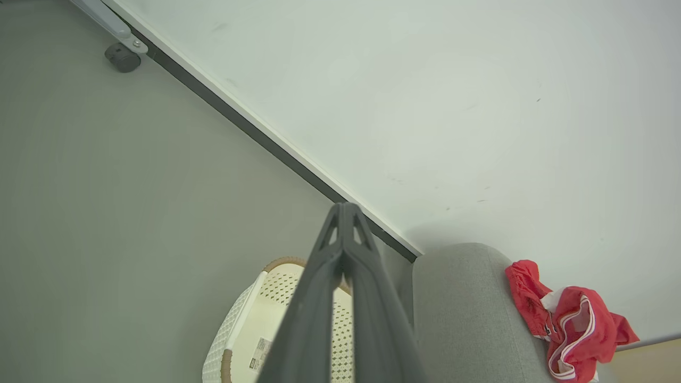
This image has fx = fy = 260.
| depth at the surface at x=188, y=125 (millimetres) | 581 |
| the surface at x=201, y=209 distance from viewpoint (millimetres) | 516 |
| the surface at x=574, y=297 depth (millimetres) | 468 |
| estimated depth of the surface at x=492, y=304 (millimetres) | 554 |
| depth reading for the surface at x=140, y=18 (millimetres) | 537 |
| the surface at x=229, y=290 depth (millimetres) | 482 |
